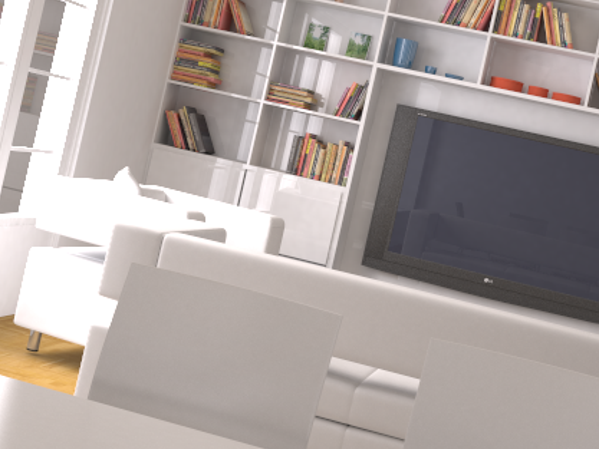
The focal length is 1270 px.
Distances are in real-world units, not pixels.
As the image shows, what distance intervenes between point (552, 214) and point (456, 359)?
5.53m

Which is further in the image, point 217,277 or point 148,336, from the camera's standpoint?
point 217,277

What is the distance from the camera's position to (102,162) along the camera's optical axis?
7625 mm

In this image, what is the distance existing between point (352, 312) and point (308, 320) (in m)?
1.50

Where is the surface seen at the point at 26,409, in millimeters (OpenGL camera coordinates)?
(-455, -307, -2178)

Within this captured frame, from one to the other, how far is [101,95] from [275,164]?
59.8 inches

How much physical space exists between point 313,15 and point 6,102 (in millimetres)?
2742

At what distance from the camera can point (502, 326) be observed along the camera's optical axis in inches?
160

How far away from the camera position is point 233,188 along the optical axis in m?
8.22

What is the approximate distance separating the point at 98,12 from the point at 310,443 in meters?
3.58

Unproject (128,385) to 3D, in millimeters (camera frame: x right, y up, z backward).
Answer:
(-354, -332, -2699)

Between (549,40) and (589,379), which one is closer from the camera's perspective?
(589,379)

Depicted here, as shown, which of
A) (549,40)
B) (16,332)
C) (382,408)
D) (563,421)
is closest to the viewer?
(563,421)

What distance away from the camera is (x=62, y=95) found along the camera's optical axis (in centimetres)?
696

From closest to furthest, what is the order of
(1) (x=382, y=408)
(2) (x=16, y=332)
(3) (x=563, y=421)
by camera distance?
1. (3) (x=563, y=421)
2. (1) (x=382, y=408)
3. (2) (x=16, y=332)

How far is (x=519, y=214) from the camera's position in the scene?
8.02 metres

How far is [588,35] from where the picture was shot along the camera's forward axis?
26.2 ft

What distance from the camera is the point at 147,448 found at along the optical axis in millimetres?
2105

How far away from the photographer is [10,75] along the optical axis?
246 inches

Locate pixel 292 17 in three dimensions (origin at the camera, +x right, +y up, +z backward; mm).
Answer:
(-48, 1372, -8372)

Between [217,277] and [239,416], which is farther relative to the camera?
[217,277]

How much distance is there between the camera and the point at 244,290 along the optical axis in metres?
2.74

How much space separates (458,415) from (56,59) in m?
4.67
